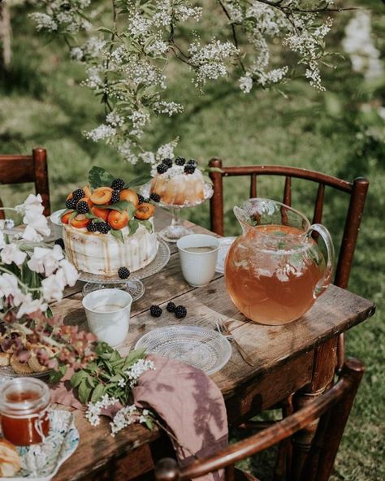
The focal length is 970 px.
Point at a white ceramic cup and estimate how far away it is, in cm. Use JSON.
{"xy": [108, 314], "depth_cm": 168.0}
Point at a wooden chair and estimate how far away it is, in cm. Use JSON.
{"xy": [310, 176], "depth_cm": 227.4}
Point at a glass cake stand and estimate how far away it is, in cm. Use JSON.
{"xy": [134, 277], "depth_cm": 181.2}
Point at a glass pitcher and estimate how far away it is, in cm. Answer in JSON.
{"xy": [277, 263], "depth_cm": 172.2}
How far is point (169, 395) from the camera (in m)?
1.565
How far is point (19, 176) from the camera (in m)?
2.373
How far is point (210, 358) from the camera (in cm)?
170.2
